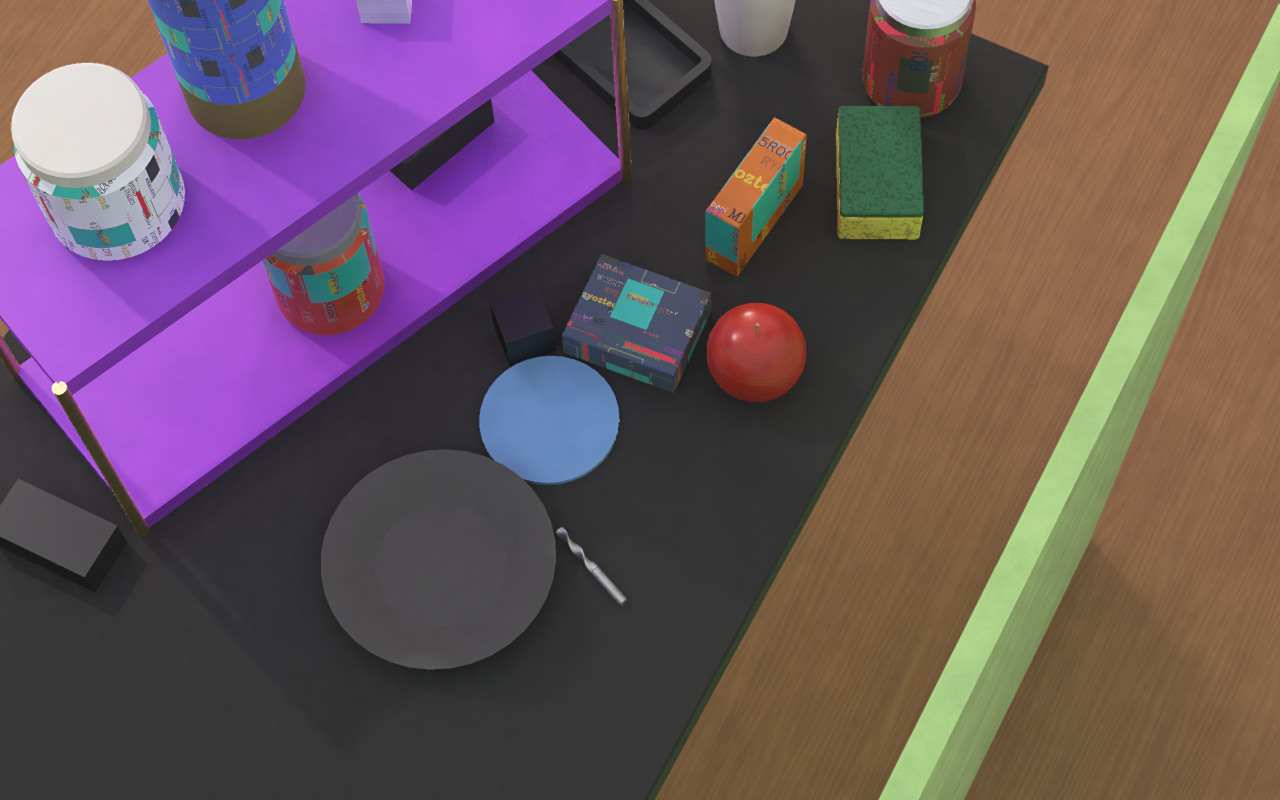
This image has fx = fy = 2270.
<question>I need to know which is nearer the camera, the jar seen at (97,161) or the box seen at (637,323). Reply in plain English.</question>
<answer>That's the jar.</answer>
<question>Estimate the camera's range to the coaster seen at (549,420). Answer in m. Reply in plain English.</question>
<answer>About 1.57 m.</answer>
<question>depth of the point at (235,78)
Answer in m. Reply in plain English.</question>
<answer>Close to 1.35 m.</answer>
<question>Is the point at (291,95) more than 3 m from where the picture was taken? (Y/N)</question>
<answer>N</answer>
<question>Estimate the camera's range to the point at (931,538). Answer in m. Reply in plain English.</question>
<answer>I'd say 2.37 m.</answer>
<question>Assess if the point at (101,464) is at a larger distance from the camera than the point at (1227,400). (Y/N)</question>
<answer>N</answer>
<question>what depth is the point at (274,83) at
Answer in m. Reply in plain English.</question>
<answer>Somewhere near 1.38 m.</answer>
